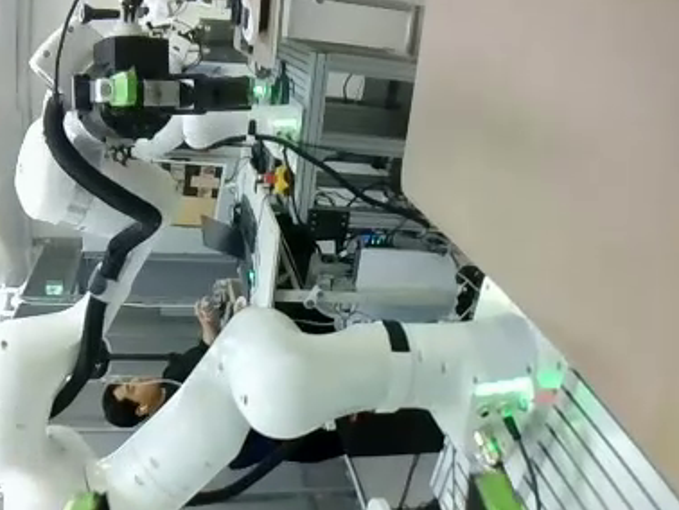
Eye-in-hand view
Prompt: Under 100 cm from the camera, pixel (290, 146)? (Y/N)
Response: N

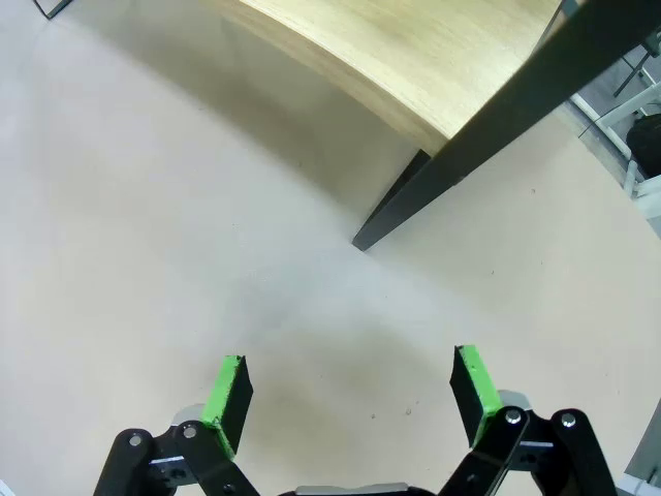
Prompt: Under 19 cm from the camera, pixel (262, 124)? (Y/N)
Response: N

